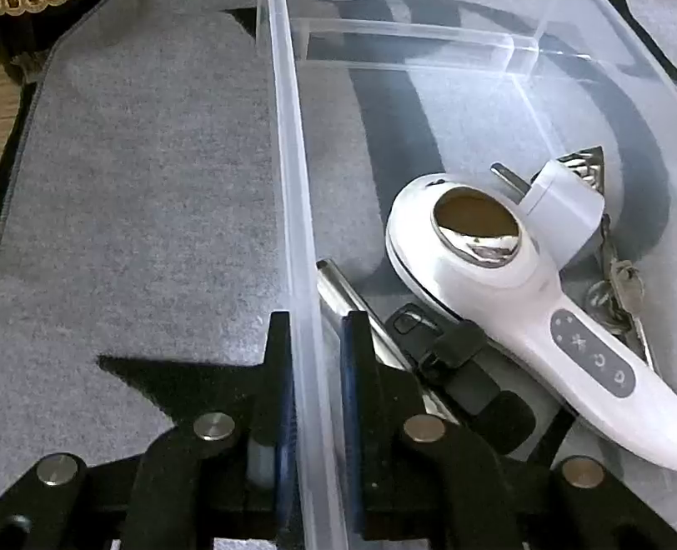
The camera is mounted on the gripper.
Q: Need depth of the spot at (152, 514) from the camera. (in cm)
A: Maybe 6.1cm.
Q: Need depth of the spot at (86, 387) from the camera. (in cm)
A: Maybe 15.1cm.
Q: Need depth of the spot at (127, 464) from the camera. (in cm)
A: Maybe 7.4cm.
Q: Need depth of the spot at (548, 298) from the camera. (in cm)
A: Maybe 15.9cm.
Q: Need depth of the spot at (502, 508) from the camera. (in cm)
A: Maybe 6.3cm.
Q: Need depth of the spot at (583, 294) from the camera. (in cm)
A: Maybe 19.4cm.
